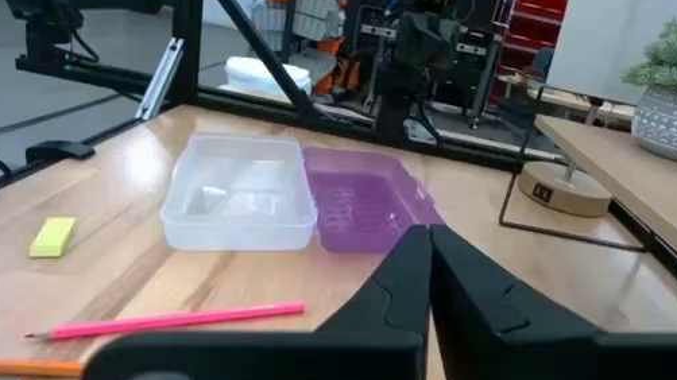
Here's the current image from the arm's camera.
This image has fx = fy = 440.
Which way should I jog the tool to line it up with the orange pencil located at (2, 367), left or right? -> left
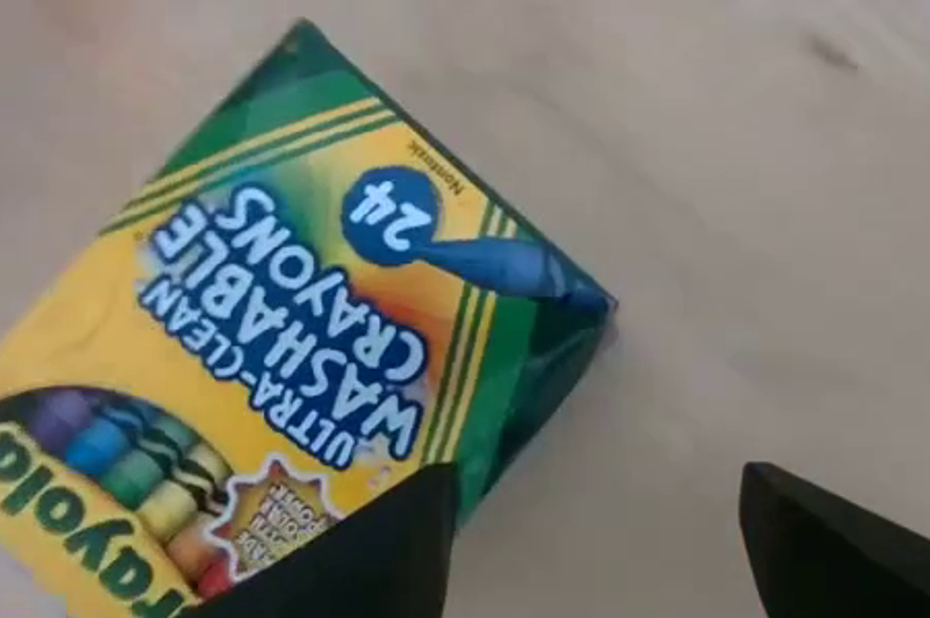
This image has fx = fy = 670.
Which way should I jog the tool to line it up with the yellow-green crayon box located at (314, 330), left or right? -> left
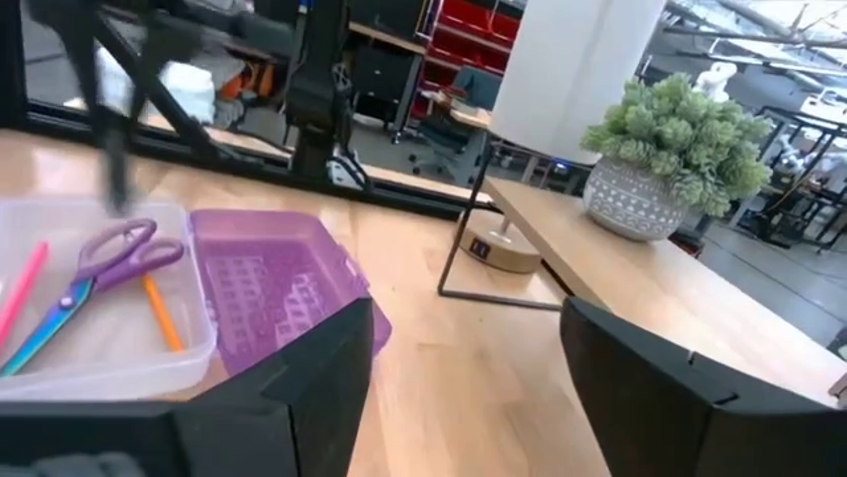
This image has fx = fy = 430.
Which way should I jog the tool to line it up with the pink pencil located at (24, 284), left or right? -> left
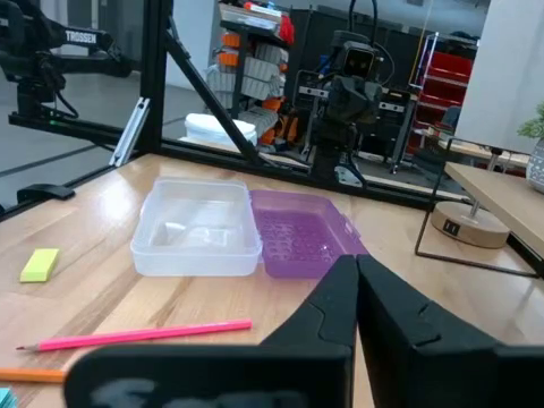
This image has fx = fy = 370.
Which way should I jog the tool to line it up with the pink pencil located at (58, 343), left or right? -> left
